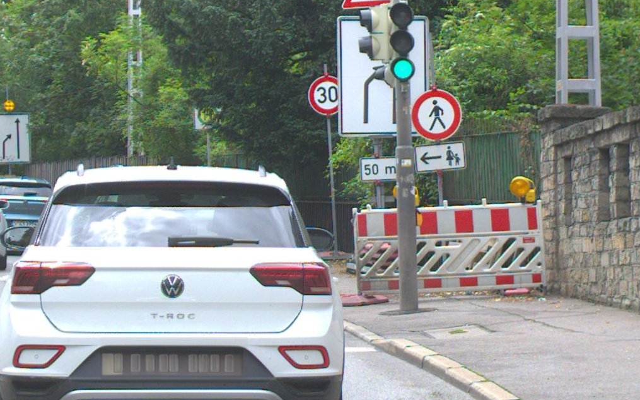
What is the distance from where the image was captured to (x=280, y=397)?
10.0 metres

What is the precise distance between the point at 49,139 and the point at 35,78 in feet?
6.89

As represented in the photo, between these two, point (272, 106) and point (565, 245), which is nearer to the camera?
point (565, 245)

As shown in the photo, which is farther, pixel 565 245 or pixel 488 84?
pixel 488 84

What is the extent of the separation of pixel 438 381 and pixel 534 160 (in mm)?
9444

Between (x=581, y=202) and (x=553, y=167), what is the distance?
4.86 ft

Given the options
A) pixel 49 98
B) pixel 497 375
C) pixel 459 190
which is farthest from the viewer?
pixel 49 98

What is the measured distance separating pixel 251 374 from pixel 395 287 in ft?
46.6

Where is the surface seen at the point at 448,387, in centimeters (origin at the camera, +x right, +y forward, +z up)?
(95, 1609, -138)

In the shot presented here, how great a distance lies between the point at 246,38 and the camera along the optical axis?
113 ft

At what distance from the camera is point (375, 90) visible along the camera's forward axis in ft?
95.8

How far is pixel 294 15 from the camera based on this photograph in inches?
1335

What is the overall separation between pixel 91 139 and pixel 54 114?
11.8 ft

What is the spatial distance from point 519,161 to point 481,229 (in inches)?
104

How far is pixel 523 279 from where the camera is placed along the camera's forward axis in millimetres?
23796

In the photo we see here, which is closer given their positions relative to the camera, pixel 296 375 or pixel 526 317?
pixel 296 375

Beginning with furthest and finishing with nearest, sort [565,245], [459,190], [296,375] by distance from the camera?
[459,190] → [565,245] → [296,375]

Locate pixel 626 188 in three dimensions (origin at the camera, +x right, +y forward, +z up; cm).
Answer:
(310, 2190, 11)

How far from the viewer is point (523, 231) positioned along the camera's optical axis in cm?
2375

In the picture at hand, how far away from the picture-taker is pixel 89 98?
69.8 meters

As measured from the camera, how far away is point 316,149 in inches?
1404

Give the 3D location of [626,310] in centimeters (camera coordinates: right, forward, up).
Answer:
(306, 2164, -109)

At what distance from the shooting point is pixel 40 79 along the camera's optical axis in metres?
69.6
